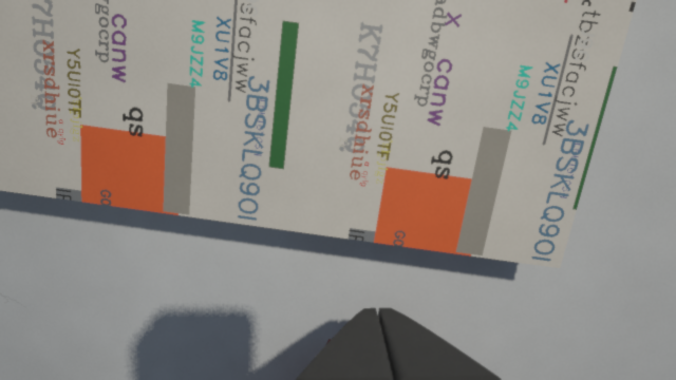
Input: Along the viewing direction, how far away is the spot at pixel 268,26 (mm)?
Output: 118 mm
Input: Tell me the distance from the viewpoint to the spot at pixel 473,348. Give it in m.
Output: 0.165 m
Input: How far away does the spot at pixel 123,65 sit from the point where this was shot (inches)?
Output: 4.8 in
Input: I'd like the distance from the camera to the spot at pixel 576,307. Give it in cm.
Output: 15.9 cm
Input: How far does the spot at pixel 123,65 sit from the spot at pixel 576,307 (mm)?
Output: 188 mm
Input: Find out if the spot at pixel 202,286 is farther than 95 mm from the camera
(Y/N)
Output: Y
